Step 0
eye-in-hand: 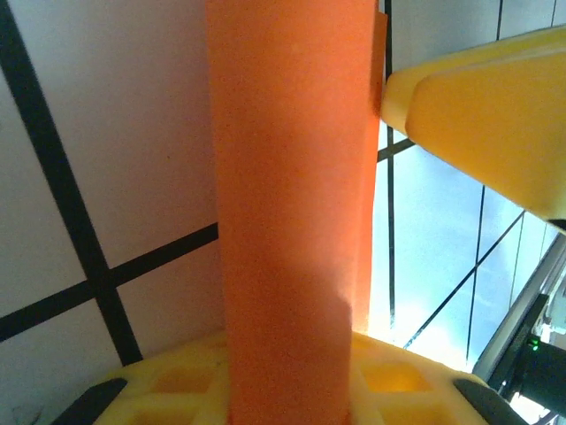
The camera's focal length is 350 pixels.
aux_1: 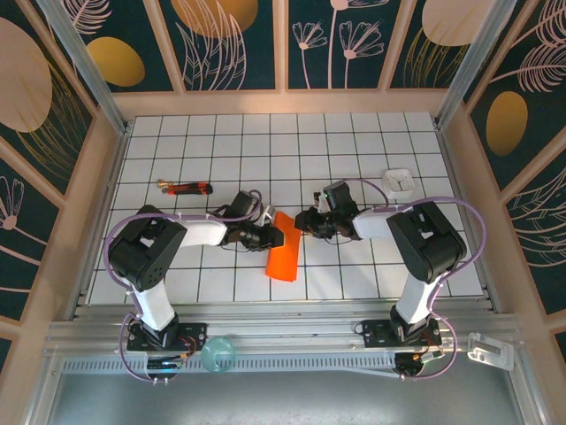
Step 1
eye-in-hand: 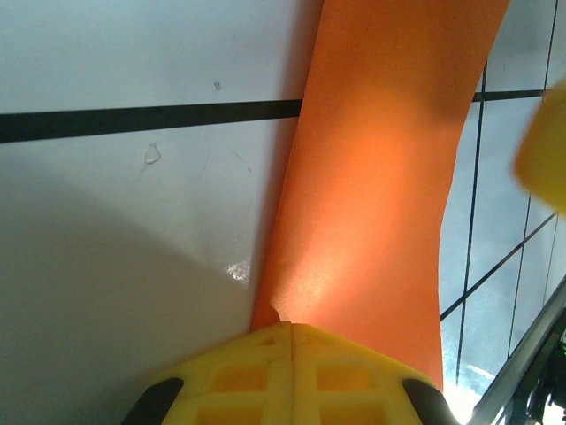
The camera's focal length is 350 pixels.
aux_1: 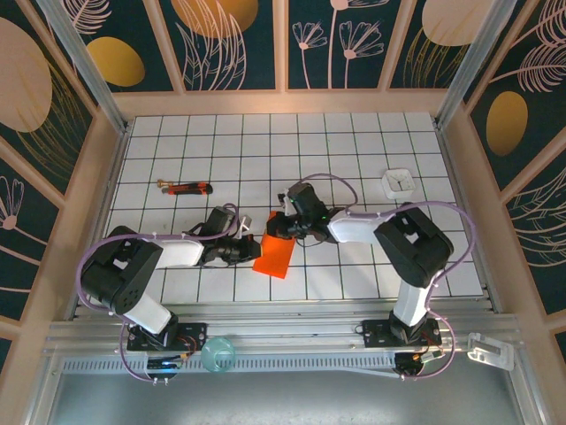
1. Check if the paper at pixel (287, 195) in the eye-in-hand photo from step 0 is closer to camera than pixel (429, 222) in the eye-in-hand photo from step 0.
yes
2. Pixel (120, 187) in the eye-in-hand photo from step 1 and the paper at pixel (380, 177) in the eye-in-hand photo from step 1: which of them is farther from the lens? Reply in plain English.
The paper at pixel (380, 177) in the eye-in-hand photo from step 1 is the farther one.
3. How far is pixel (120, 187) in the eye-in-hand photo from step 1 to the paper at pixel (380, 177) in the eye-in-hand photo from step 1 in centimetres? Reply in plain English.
Looks like 7.5 cm.
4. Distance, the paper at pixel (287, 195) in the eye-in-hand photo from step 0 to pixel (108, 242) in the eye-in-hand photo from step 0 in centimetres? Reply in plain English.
About 3.8 cm apart.
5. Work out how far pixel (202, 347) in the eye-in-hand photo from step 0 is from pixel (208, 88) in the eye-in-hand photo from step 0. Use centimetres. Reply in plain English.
Straight line: 5.5 cm.
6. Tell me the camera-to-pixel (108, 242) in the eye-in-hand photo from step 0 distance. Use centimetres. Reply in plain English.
I'd estimate 6.4 cm.
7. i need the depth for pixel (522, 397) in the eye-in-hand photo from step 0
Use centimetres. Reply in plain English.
Around 35.3 cm.
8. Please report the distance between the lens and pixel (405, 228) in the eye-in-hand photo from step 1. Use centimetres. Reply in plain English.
Pixel (405, 228) in the eye-in-hand photo from step 1 sits about 12.4 cm away.
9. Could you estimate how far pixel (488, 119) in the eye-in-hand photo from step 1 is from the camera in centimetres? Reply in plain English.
Pixel (488, 119) in the eye-in-hand photo from step 1 sits about 16.4 cm away.
